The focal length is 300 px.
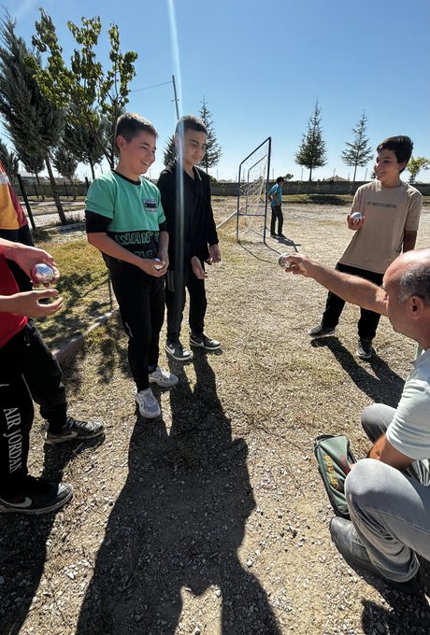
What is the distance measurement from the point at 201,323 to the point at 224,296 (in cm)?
170

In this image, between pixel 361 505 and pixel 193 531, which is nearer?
pixel 361 505

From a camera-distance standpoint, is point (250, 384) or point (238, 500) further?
point (250, 384)

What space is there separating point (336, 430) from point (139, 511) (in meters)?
1.51

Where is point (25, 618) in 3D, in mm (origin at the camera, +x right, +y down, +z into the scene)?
(-799, 1273, 1273)

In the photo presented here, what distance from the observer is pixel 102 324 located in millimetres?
3816

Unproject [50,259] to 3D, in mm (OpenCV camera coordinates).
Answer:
(-818, -290, 1495)

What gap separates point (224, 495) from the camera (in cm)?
182

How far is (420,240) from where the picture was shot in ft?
33.0

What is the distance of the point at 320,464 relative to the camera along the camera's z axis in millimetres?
1983

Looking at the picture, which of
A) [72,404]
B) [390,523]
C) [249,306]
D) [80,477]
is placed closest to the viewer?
[390,523]

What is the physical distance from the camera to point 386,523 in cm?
121

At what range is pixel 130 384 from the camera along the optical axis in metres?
2.77

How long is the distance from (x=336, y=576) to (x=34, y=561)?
4.79ft

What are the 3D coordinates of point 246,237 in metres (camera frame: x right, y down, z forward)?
(1.12, -2.86, 10.79)

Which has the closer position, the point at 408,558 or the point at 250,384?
the point at 408,558

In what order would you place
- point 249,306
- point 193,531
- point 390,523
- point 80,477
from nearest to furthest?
point 390,523
point 193,531
point 80,477
point 249,306

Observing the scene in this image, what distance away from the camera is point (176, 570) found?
1.44 metres

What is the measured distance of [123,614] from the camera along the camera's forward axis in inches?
50.4

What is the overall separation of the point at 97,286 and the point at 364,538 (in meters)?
4.84

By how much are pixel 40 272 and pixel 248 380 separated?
2.03m

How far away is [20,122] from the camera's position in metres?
10.2

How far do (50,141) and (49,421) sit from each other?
40.3 ft
